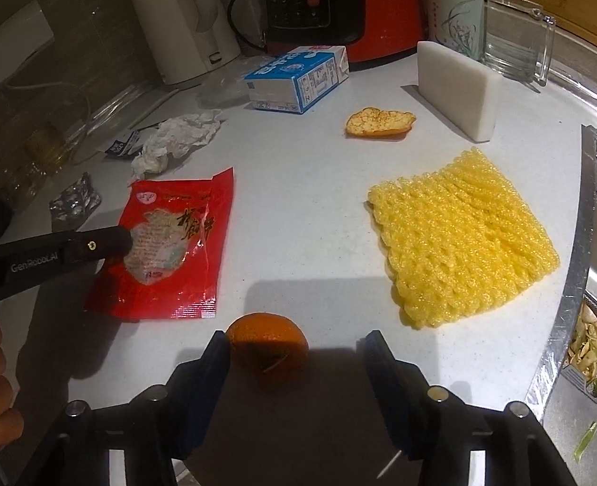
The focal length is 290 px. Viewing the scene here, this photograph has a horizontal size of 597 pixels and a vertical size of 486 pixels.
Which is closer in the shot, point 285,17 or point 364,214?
point 364,214

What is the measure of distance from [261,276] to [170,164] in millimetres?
173

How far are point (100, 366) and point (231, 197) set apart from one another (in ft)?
0.486

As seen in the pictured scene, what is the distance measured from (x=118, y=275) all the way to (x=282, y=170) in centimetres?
13.8

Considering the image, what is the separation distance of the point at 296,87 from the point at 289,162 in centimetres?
8.2

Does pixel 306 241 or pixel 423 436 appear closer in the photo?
pixel 423 436

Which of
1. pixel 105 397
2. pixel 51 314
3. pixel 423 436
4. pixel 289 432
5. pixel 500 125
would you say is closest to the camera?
pixel 423 436

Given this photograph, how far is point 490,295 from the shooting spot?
0.383 ft

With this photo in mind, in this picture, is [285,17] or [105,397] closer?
[105,397]

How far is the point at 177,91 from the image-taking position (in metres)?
0.410

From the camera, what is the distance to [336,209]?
17.9 cm

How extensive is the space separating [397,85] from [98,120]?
53.0cm

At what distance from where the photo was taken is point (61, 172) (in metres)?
0.367

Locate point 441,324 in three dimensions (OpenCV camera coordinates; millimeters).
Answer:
(68, 37, 123)

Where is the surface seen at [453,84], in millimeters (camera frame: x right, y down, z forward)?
(127, -134, 191)

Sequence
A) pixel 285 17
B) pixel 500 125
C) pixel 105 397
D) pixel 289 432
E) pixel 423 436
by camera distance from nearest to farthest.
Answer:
pixel 423 436
pixel 289 432
pixel 105 397
pixel 500 125
pixel 285 17

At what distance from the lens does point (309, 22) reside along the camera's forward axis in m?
0.287

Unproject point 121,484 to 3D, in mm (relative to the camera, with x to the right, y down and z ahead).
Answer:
(-98, 130, 95)

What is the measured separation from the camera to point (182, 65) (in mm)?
376

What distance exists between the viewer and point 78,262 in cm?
11.4

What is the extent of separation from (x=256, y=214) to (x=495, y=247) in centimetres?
14.6

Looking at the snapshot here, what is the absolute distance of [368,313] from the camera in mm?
135

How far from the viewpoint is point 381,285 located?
14.3 cm
